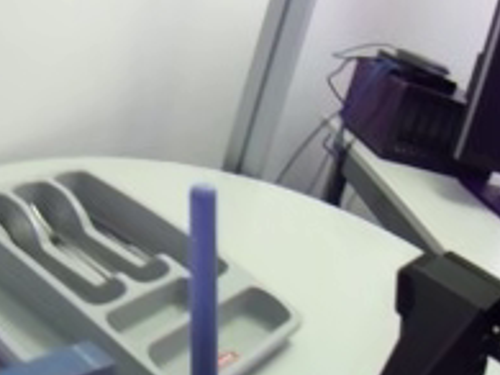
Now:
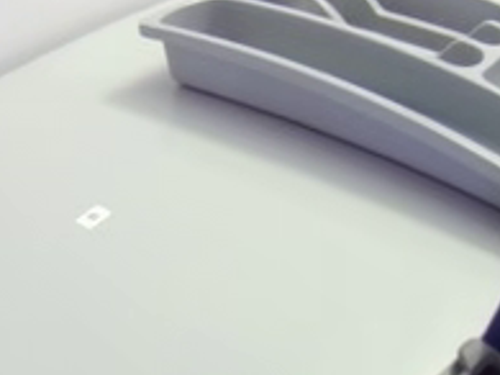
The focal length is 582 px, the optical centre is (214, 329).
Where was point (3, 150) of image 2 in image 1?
out of view
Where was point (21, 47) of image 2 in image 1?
out of view
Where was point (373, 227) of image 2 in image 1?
out of view
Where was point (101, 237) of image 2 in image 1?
out of view
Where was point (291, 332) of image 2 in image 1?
out of view
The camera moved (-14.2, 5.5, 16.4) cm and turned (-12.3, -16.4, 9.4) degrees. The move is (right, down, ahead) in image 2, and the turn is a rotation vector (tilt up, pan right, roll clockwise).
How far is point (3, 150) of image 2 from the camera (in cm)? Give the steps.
Same point in image 1: out of view, so can't triangulate
Depth ≈ 40.4 cm
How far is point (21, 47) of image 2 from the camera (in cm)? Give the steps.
Same point in image 1: out of view, so can't triangulate
Depth ≈ 52.0 cm
